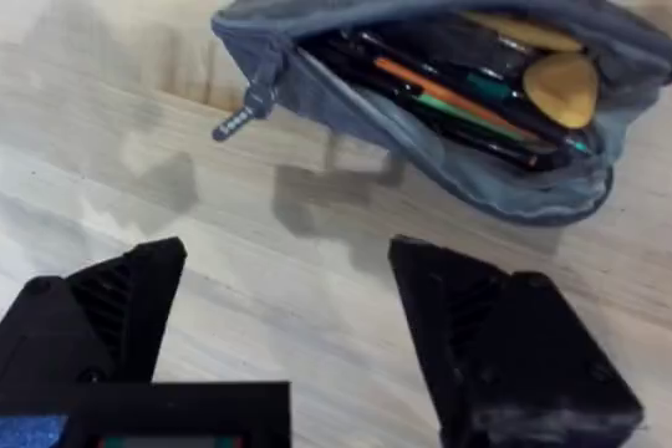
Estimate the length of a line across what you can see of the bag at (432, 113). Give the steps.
Physical span ≈ 20.2 cm
Endpoints: (234, 113), (642, 113)
Span in pixels = 642 − 234 = 408 px
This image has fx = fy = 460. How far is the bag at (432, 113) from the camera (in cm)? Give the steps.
Depth = focal length × physical span ÷ span in pixels = 460 × 20.2 ÷ 408 = 22.8 cm
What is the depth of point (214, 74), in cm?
33.3
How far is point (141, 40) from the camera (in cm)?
34.6
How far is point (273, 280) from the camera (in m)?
0.363
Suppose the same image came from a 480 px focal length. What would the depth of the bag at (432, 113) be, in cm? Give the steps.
Depth = focal length × physical span ÷ span in pixels = 480 × 20.2 ÷ 408 = 23.8 cm
